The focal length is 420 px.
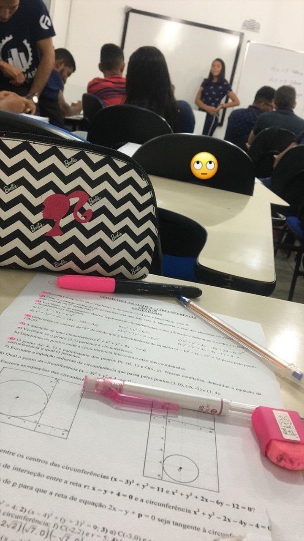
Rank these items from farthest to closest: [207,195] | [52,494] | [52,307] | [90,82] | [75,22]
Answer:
[75,22] → [90,82] → [207,195] → [52,307] → [52,494]

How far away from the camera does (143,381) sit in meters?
0.38

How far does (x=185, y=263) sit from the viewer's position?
44.3 inches

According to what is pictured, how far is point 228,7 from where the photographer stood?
509 cm

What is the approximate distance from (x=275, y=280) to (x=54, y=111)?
2.05 metres

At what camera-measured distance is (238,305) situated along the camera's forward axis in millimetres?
568

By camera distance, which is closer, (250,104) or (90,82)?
(90,82)

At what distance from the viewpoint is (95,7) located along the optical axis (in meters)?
4.98

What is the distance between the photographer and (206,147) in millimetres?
1257

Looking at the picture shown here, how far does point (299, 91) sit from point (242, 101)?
72cm

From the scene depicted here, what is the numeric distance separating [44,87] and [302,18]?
437 centimetres

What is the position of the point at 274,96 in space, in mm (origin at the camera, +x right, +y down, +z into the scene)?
(1280, -1823, 4391)

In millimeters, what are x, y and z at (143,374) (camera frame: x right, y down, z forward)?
(-8, 98, 396)

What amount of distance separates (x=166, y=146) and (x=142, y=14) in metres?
4.63

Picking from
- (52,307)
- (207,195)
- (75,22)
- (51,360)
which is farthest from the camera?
(75,22)

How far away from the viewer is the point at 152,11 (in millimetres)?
5051

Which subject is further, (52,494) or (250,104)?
(250,104)

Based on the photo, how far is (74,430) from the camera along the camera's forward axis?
12.6 inches

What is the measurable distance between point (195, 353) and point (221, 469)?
0.15 m

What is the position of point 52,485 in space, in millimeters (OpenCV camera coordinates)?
(-64, 139, 272)

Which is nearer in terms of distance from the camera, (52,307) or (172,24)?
(52,307)

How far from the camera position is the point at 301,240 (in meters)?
2.23

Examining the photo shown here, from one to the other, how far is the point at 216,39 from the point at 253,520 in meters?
5.80
